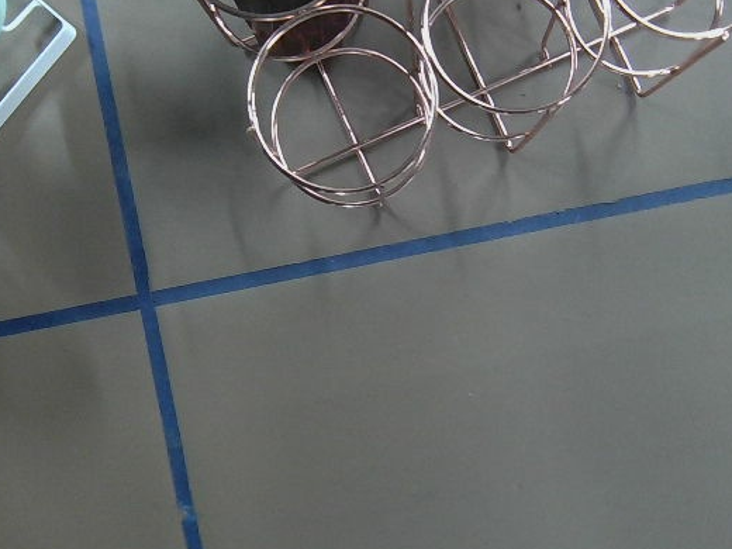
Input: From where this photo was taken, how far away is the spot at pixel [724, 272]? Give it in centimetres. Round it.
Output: roughly 40 centimetres
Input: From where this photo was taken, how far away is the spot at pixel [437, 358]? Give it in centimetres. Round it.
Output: roughly 41 centimetres
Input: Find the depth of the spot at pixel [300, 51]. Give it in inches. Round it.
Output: roughly 15 inches
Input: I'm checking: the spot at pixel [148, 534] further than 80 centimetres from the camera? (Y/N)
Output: N
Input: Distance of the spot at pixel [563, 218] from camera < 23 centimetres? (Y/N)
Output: N
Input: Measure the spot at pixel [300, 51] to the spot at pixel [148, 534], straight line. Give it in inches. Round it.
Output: roughly 12 inches
